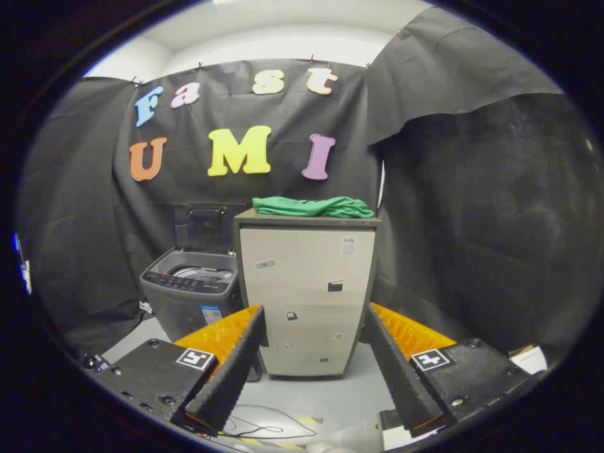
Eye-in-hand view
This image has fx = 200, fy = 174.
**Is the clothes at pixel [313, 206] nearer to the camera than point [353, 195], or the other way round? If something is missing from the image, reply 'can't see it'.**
The clothes at pixel [313, 206].

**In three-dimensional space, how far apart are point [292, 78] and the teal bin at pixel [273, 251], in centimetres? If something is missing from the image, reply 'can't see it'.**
can't see it

